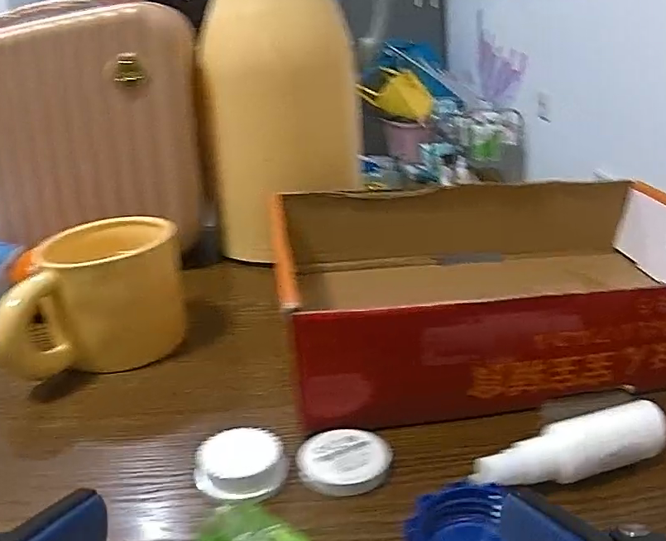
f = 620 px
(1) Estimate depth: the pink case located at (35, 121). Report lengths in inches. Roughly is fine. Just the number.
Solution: 19
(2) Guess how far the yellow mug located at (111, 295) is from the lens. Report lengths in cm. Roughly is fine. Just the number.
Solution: 36
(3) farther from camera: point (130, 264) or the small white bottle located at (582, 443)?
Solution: point (130, 264)
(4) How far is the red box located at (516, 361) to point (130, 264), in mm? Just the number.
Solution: 231
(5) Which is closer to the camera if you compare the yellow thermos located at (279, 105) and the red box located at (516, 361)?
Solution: red box
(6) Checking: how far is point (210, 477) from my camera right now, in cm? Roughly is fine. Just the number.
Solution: 26
